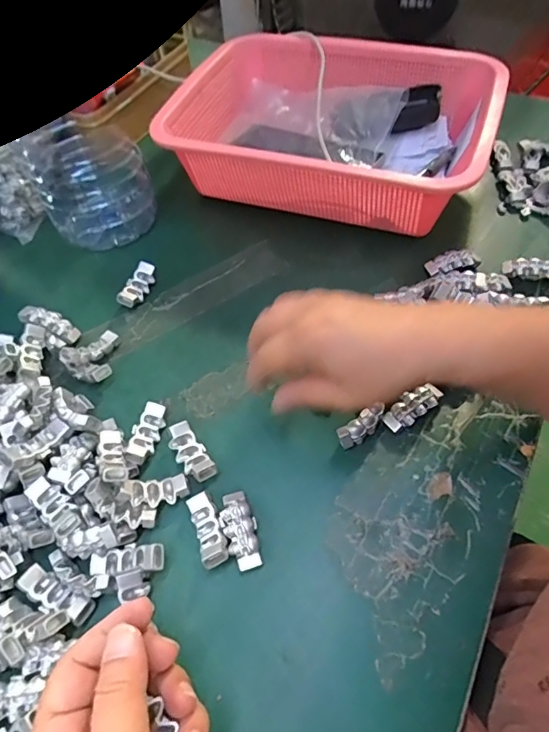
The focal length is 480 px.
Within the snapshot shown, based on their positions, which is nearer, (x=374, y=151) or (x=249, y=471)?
(x=249, y=471)

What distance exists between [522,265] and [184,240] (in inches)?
12.21

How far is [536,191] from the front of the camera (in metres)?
0.463

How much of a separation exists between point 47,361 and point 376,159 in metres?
0.356

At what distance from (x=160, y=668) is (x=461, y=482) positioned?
21.2 centimetres

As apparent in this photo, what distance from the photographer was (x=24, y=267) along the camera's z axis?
477mm

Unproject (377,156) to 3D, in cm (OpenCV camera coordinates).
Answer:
(10.1, -20.4, 46.9)

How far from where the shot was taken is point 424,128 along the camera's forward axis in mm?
495

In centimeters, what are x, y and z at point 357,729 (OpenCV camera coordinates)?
(4.3, 18.8, 24.9)

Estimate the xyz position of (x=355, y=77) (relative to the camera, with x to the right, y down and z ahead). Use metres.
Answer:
(0.089, -0.318, 0.530)

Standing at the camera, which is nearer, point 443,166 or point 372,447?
point 372,447

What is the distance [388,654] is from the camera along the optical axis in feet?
0.880

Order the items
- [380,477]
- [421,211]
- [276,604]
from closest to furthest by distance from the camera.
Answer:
[276,604]
[380,477]
[421,211]

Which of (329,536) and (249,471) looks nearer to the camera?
(329,536)

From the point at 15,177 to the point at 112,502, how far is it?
1.189 feet

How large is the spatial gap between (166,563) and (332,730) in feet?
0.426

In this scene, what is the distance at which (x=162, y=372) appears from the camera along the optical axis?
15.22 inches

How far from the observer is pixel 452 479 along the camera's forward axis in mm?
321

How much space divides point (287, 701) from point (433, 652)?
0.279 ft

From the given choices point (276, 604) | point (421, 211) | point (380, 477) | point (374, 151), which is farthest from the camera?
point (374, 151)

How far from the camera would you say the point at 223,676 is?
0.267 metres

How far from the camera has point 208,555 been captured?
29.1cm

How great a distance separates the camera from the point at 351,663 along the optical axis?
267 mm
